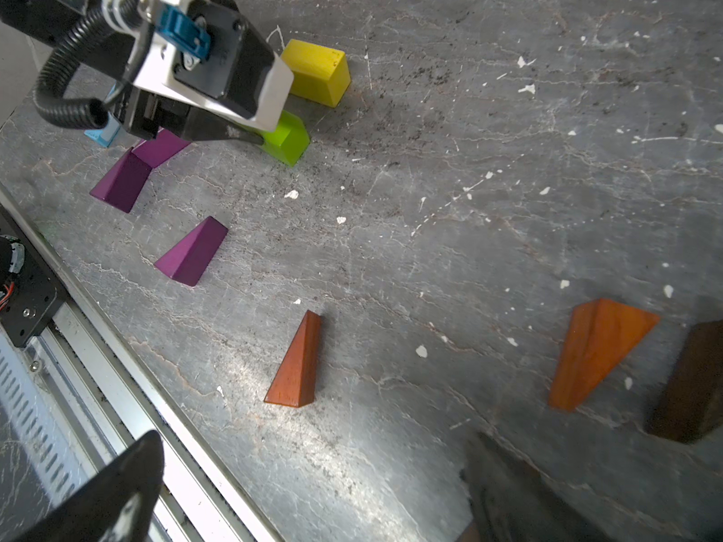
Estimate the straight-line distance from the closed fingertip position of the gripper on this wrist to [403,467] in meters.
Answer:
0.130

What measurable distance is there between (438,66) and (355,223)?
148 mm

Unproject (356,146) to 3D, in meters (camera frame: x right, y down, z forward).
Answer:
(-0.007, -0.100, 0.265)

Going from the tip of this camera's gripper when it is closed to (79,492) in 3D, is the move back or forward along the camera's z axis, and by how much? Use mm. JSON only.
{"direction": "back", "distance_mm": 34}

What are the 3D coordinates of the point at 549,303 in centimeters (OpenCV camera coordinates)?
(11.8, 1.9, 21.3)

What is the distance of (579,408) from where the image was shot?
0.196 metres

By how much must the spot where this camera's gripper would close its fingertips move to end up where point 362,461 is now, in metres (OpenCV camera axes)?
(0.012, 0.067, 0.109)

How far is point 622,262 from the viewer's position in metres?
0.213

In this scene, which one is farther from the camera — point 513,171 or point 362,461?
point 513,171

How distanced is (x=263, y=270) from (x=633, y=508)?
26.2 cm

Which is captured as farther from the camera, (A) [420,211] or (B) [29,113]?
(B) [29,113]

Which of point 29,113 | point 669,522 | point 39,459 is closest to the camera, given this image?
point 669,522

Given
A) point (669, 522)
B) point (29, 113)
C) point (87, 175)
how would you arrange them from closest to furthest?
point (669, 522)
point (87, 175)
point (29, 113)

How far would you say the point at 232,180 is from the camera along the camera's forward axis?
277 millimetres

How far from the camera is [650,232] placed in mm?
216

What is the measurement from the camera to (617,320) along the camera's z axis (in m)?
0.176

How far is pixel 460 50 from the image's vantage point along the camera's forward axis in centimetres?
27.2

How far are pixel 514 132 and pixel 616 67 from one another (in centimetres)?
7.9

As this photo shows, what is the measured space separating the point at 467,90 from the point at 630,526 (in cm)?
27.9

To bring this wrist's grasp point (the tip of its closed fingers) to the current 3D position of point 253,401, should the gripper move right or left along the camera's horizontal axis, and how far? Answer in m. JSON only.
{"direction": "left", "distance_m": 0.071}

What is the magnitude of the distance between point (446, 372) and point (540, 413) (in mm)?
55

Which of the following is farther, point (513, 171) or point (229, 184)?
point (229, 184)

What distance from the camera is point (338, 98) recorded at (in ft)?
0.906

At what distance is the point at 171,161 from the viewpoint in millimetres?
297

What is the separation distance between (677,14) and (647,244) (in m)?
0.166

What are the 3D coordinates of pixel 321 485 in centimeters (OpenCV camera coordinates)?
(-2.8, 13.5, 20.2)

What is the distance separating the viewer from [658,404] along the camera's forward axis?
0.192 meters
